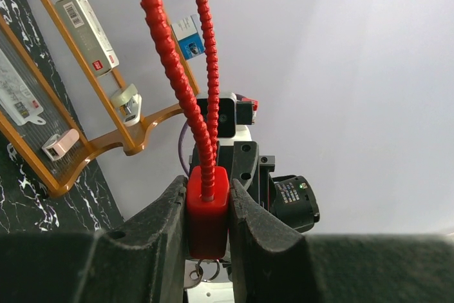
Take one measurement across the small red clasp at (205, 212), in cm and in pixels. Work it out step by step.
Actual size ~ 1.6 cm
Edges: (187, 212), (227, 212)
Apparent size = 227 - 187 = 40 px
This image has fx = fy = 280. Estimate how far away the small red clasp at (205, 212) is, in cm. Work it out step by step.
Distance from the camera = focal length * actual size / apparent size = 280 * 1.6 / 40 = 11.2 cm
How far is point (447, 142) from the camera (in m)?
0.678
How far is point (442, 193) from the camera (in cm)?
70.5
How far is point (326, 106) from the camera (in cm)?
67.0
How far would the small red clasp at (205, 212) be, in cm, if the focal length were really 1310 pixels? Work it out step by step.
Distance from the camera = focal length * actual size / apparent size = 1310 * 1.6 / 40 = 52.4 cm
